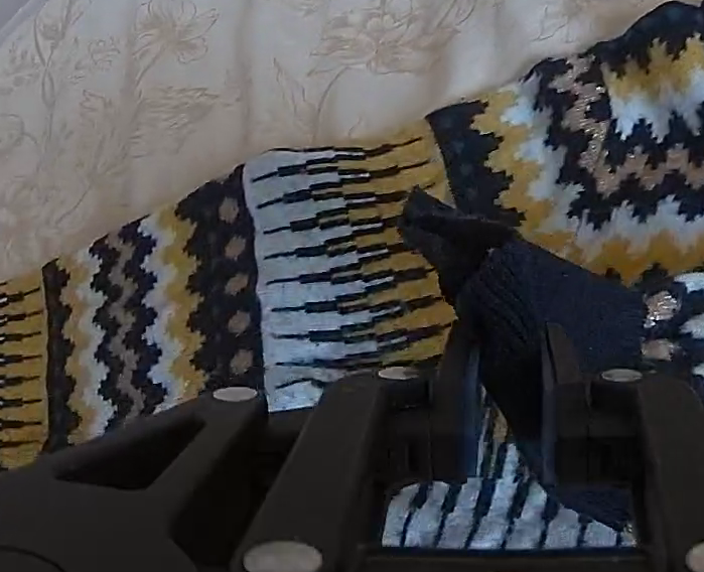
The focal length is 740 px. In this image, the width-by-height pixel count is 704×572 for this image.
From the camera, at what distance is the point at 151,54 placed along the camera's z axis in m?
0.440

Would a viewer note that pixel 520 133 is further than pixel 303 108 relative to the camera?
No

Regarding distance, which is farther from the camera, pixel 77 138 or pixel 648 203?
pixel 77 138

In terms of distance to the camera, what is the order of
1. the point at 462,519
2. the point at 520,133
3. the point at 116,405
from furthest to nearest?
1. the point at 116,405
2. the point at 520,133
3. the point at 462,519

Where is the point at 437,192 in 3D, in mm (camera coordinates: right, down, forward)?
(35, -38, 303)

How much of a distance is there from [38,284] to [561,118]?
288 millimetres

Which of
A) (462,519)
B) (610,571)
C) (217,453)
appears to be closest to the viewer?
(610,571)

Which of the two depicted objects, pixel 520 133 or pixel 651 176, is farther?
pixel 520 133

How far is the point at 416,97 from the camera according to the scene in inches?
13.45

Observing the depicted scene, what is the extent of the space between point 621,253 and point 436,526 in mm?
116

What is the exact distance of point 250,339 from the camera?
0.300 meters

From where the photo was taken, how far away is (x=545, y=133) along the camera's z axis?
11.58 inches

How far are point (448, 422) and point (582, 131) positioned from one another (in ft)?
0.686

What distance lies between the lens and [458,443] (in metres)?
0.099

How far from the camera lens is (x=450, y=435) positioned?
99 millimetres

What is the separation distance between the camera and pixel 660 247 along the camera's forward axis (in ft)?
0.816

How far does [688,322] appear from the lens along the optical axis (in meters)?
0.223

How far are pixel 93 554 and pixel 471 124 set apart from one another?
0.272 meters

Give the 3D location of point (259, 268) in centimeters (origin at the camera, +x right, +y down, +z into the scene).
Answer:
(-3.9, -0.7, 31.2)

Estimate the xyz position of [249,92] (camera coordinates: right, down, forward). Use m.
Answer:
(-0.057, -0.101, 0.389)

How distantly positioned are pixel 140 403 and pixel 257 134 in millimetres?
142

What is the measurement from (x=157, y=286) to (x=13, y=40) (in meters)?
0.311

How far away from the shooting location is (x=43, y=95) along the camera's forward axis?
0.472 metres
